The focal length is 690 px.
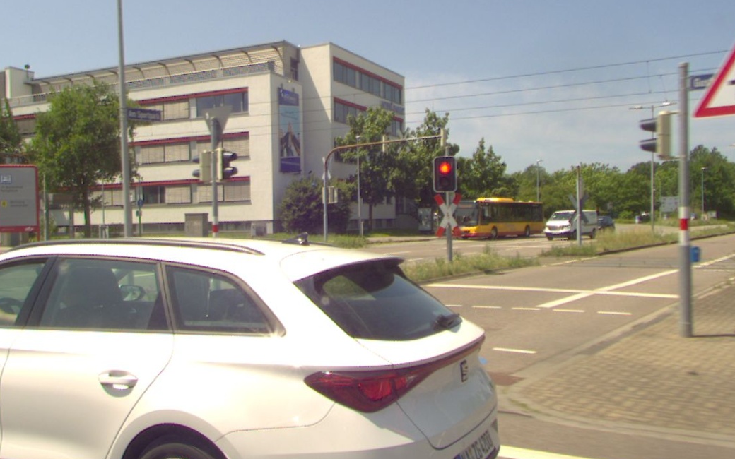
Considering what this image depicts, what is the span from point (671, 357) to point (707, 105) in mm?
3202

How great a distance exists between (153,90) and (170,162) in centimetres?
578

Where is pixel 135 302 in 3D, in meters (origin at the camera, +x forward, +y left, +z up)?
(3.48, 1.21, -0.37)

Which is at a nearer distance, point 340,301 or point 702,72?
point 340,301

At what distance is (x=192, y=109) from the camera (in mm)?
52633

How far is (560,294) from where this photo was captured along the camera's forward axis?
15.1 metres

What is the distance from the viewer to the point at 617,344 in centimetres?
932

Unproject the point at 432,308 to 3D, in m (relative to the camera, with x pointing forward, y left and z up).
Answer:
(3.14, -0.27, -0.34)

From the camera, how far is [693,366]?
8.00 metres

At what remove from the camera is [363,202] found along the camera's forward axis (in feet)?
202

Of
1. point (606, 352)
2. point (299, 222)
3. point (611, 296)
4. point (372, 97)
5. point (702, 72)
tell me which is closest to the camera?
point (606, 352)

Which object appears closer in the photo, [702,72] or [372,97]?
[702,72]

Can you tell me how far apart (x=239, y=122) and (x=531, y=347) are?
44.2 meters

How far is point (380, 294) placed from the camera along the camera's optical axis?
3.00 meters

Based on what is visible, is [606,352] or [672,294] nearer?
[606,352]

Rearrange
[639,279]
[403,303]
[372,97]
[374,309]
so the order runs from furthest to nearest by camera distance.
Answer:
1. [372,97]
2. [639,279]
3. [403,303]
4. [374,309]

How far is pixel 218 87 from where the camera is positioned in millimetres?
51589

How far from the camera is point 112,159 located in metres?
41.6

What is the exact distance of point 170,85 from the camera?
53.0 metres

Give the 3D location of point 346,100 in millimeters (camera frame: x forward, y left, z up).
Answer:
(58496, 1927, 10413)

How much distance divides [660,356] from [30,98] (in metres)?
66.6

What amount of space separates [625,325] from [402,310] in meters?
8.97

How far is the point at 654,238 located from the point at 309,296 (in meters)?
38.3
